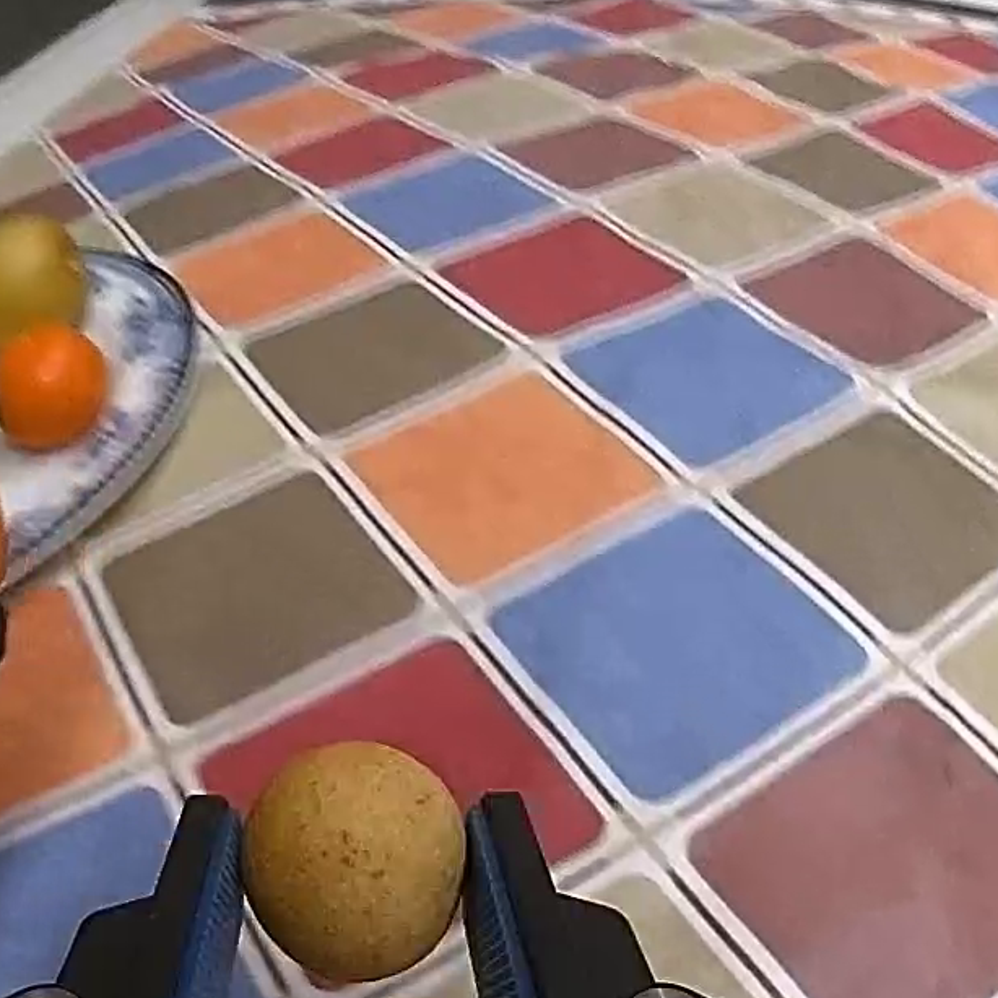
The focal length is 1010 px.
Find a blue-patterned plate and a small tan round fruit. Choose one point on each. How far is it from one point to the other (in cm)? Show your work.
Blue-patterned plate: pixel (134, 312), depth ≈ 34.5 cm
Small tan round fruit: pixel (350, 833), depth ≈ 10.7 cm
Difference across the image ≈ 14.1 cm
Depth difference = 34.5 - 10.7 = 23.8 cm
Distance = sqrt(difference across the image^2 + depth difference^2) = sqrt(14.1^2 + 23.8^2) = 27.7 cm
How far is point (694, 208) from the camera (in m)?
0.35
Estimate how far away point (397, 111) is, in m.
0.47
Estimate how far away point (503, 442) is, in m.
0.28
